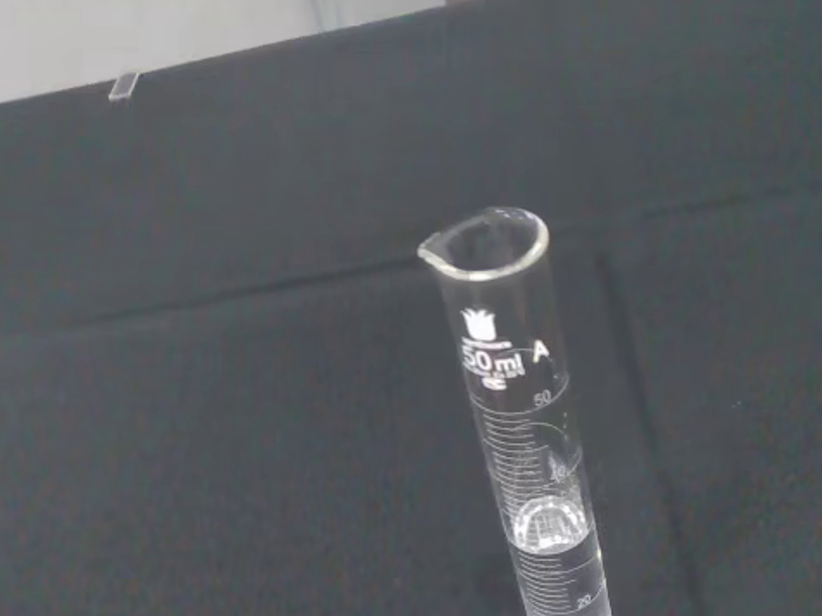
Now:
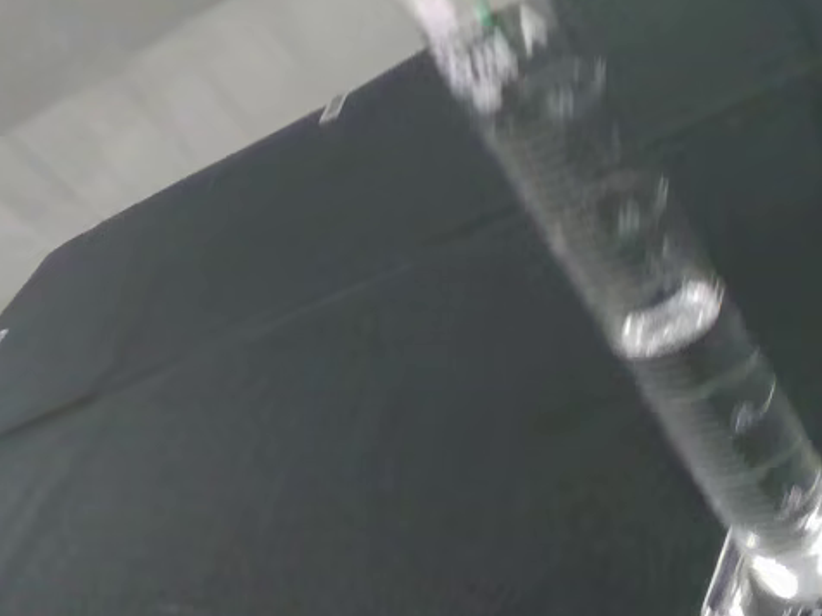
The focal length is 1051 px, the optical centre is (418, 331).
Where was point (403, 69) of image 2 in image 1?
[203, 68]
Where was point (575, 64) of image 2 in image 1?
[554, 368]
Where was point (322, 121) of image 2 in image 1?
[110, 99]
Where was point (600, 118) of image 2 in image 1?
[557, 402]
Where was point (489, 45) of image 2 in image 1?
[506, 353]
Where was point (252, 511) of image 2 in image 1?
[56, 535]
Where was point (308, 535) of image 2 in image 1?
[121, 572]
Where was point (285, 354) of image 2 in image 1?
[83, 366]
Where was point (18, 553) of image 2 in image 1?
out of view
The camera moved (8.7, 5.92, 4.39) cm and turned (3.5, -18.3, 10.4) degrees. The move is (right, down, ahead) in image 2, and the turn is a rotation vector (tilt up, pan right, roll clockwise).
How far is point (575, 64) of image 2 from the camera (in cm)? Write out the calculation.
In image 1: (554, 368)
Lens distortion: small
With the camera's turn undone = (554, 368) rotated by (-3.5, 18.3, -10.4) degrees = (934, 379)
Shift in x = 934 - 575 = 359 px
Pixels from centre = 934 - 418 = 516 px
Depth = (focal length * move right - pixels from centre * move ahead) / shift = (1051 * 8.7 - 516 * 4.39) / 359 = (9143.7 - 2265.24) / 359 = 6878.46 / 359 = 19.2 cm
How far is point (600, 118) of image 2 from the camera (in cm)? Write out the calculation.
In image 1: (557, 402)
Lens distortion: small
With the camera's turn undone = (557, 402) rotated by (-3.5, 18.3, -10.4) degrees = (945, 416)
Shift in x = 945 - 600 = 345 px
Pixels from centre = 945 - 418 = 527 px
Depth = (focal length * move right - pixels from centre * move ahead) / shift = (1051 * 8.7 - 527 * 4.39) / 345 = (9143.7 - 2313.53) / 345 = 6830.17 / 345 = 19.8 cm
